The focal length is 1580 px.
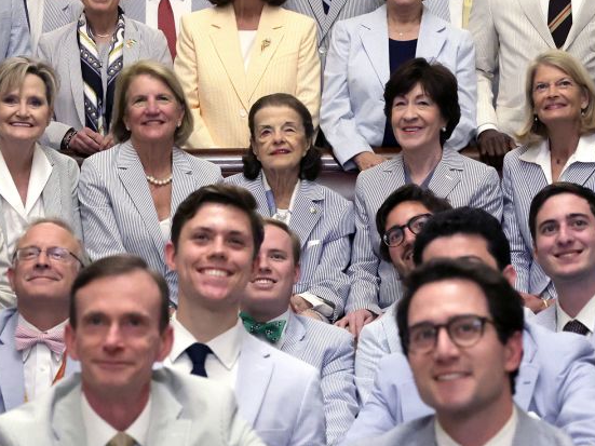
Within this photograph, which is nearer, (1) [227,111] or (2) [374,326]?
(2) [374,326]

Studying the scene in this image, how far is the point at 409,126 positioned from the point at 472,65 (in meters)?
0.70

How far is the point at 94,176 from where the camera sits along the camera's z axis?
18.0ft

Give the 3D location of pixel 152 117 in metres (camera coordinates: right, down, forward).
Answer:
(-0.50, -0.37, 5.47)

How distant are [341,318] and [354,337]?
0.90ft

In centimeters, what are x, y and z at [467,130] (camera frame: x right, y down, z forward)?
(63, -35, 590)

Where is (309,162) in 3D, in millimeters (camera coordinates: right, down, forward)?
(42, -213, 5579)

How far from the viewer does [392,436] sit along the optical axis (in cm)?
340

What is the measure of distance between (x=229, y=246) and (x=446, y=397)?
1.15 m

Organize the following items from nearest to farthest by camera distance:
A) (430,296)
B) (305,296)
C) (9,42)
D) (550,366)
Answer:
(430,296) → (550,366) → (305,296) → (9,42)

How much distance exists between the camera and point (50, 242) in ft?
14.9

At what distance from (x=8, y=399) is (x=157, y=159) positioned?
4.54ft

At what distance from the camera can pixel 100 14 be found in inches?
246

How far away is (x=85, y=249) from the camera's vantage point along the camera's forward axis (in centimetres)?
533

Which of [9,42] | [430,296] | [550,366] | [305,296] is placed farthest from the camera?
[9,42]

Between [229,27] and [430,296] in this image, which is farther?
[229,27]

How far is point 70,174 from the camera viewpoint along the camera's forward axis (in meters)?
5.58

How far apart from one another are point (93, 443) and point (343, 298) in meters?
2.03

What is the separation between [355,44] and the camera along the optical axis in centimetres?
610

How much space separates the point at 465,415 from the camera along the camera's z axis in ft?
10.8

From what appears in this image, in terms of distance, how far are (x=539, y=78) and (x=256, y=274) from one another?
143 centimetres

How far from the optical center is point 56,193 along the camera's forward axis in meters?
5.50
